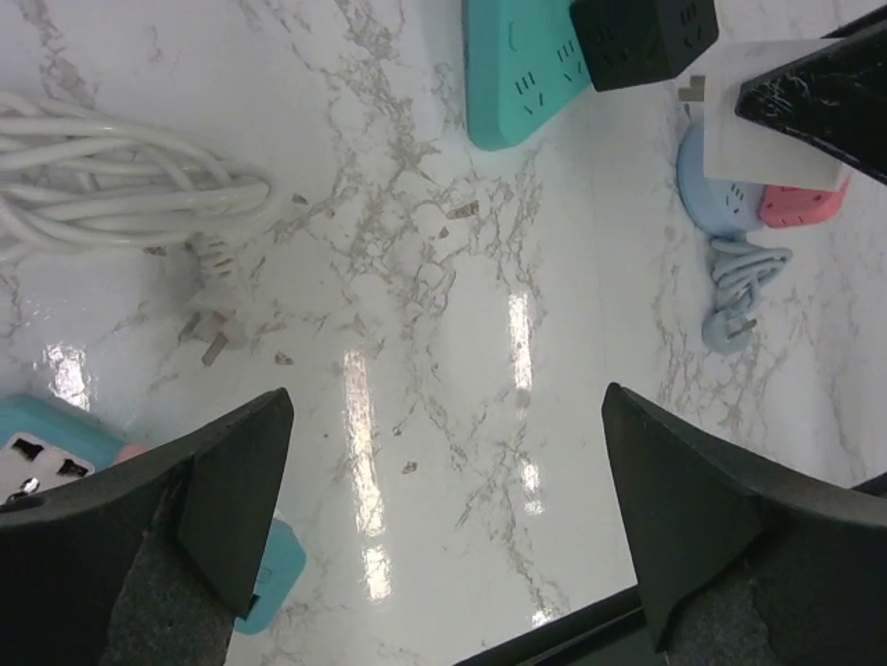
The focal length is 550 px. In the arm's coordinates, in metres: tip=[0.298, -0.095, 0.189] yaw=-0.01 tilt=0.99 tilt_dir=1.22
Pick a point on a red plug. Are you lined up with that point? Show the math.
Red plug: at (786, 207)
Going straight down, the gripper lands at: (306, 376)
Offset right in the image ≈ 0.362 m
Offset up in the image ≈ 0.125 m
Image right, in the arm's axes = (cos(yaw), sin(yaw)) = (cos(-0.01), sin(-0.01)) = (1.000, -0.010)
Image up, in the arm's axes = (-sin(yaw), cos(yaw)) = (0.010, 1.000)
Move = offset right × image right + offset up × image up = 0.362 × (1.000, -0.010) + 0.125 × (0.010, 1.000) = (0.363, 0.121) m
New position = tip + move = (0.298, -0.095) + (0.363, 0.121) = (0.661, 0.026) m
Distance to move = √(0.363² + 0.121²) = 0.383 m
Lined up (within 0.02 m)? 0.383 ≥ 0.02, so no
